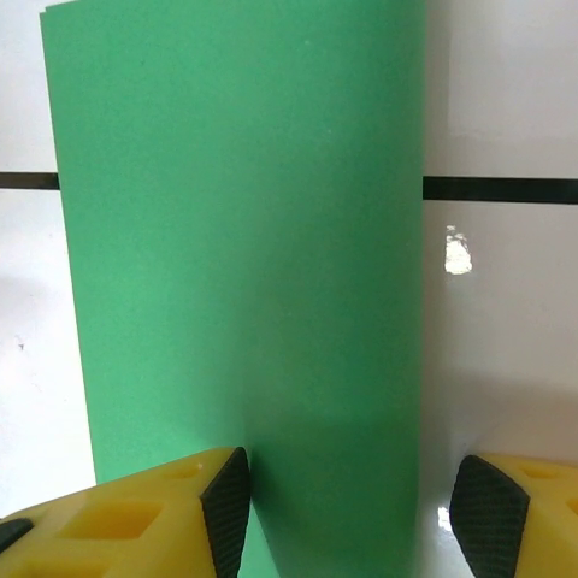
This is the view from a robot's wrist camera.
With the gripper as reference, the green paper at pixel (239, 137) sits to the left.
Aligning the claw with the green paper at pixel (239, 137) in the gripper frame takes 0.021 m left and 0.060 m up.
